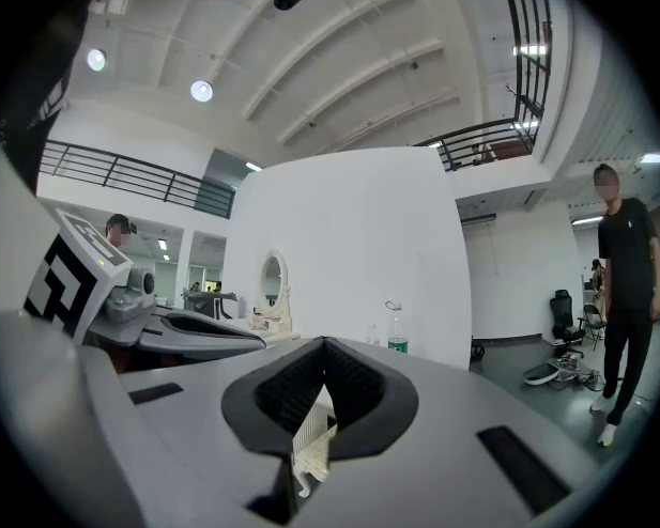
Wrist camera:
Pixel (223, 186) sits 3426 millimeters from the camera.
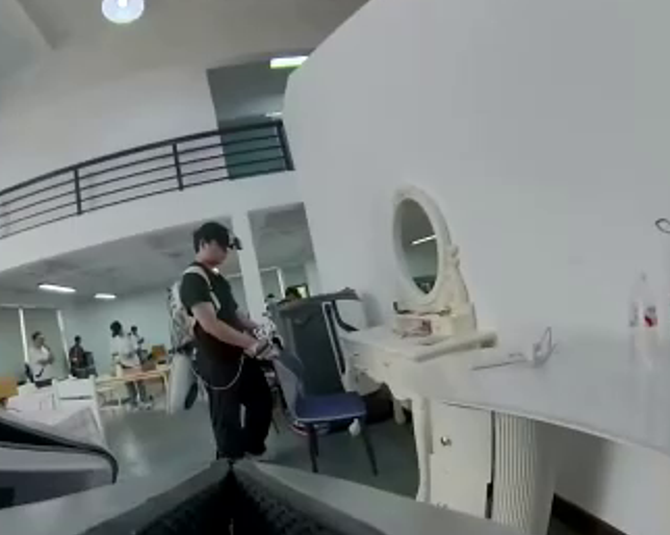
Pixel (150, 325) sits 5239 millimeters from the camera.
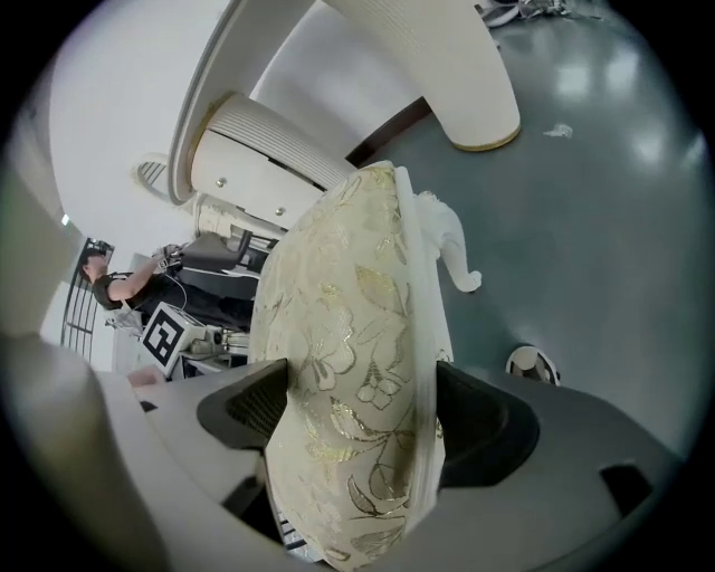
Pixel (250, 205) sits 512 millimeters from the camera.
